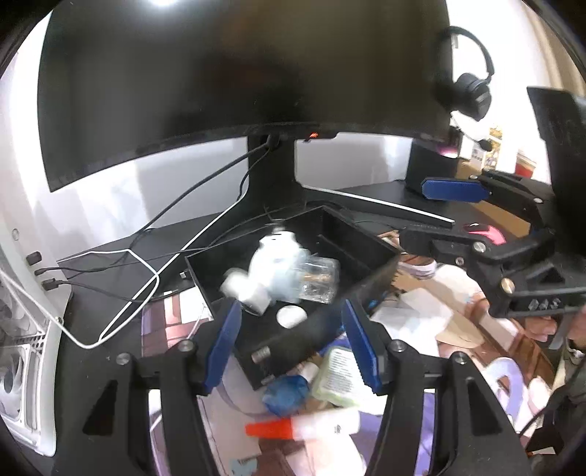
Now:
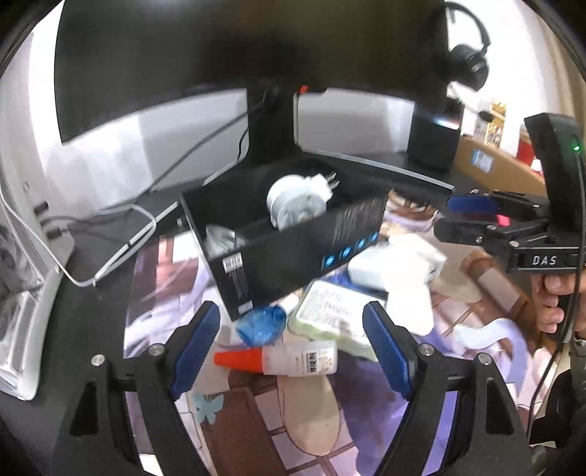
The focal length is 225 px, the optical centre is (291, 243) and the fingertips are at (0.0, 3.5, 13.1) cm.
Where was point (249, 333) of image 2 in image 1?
[274, 403]
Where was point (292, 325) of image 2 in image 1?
[315, 393]
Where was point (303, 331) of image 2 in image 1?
[325, 397]
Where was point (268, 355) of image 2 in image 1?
[296, 424]
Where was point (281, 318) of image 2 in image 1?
[304, 386]
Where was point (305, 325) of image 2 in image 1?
[328, 393]
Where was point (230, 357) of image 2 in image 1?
[260, 427]
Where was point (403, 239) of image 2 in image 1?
[411, 294]
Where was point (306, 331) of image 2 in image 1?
[328, 398]
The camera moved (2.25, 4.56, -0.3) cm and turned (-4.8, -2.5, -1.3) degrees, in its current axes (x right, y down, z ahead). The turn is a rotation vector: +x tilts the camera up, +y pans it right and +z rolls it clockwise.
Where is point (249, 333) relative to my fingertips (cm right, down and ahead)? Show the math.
Same point in image 1: (274, 403)
Lens distortion: too large to triangulate
Depth ≈ 15.3 cm
Right of the camera ≈ -3.1 cm
Down from the camera ≈ 6.6 cm
From the fingertips = (right, down, depth) - fingertips = (-3.1, 6.6, 15.3) - (0.0, 3.5, 13.1) = (-3.1, 3.1, 2.2) cm
Between the fingers? no
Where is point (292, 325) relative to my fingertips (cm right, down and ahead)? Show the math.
Same point in image 1: (315, 393)
Lens distortion: too large to triangulate
Depth ≈ 15.9 cm
Right of the camera ≈ 0.1 cm
Down from the camera ≈ 6.1 cm
From the fingertips = (right, down, depth) - fingertips = (0.1, 6.1, 15.9) - (0.0, 3.5, 13.1) = (0.1, 2.6, 2.8) cm
Between the fingers? no
